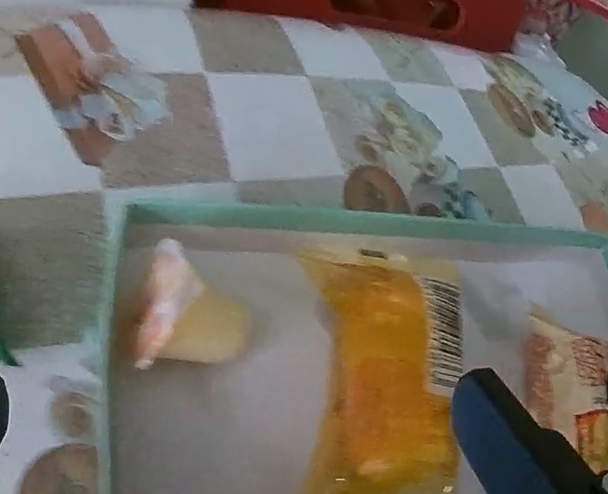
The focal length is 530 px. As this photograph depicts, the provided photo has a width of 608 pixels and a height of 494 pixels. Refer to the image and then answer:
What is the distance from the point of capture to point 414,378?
17.2cm

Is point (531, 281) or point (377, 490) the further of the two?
point (531, 281)

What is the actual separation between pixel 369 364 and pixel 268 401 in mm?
45

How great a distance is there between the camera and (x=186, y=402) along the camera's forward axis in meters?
0.186

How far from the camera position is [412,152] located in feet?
1.001

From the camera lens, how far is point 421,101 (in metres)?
0.331

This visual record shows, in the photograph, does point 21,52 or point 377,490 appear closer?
point 377,490

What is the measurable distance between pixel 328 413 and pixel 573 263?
0.195 m

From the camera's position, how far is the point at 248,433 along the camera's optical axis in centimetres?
18.9

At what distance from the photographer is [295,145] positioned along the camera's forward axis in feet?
0.891

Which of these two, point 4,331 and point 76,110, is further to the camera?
point 76,110

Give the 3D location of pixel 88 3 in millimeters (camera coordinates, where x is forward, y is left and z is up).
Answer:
(280, 129, 149)

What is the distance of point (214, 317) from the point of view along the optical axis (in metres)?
0.180

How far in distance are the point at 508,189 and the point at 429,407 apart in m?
0.204

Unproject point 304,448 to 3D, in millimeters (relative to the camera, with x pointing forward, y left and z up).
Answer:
(194, -2, -77)

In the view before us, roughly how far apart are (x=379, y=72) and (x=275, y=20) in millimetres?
75

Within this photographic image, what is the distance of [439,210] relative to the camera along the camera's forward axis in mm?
294
